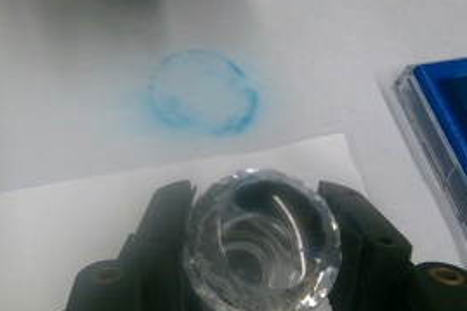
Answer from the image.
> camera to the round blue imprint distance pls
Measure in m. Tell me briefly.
The round blue imprint sits 0.168 metres from the camera.
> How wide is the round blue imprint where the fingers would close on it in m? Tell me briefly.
The span of the round blue imprint from edge to edge is 0.048 metres.
